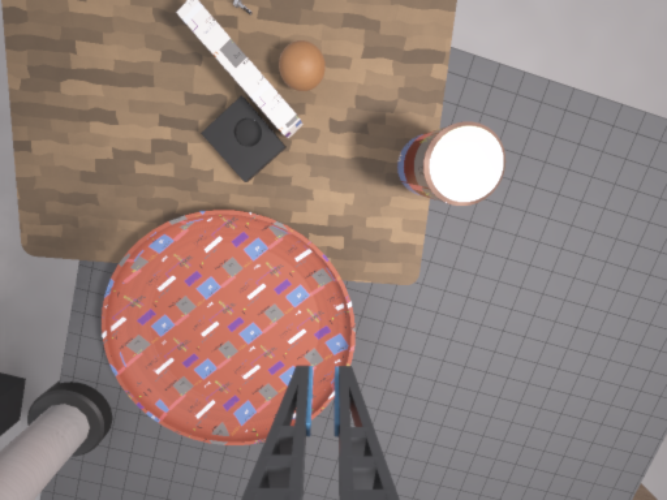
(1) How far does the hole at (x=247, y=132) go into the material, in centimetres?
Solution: 0.9
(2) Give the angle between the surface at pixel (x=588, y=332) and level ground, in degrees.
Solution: 0
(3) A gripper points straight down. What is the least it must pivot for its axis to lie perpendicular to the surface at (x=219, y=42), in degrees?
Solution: 0
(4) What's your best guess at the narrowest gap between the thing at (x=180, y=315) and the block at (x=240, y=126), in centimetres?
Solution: 3.0
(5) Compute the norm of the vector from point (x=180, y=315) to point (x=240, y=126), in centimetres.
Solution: 22.6
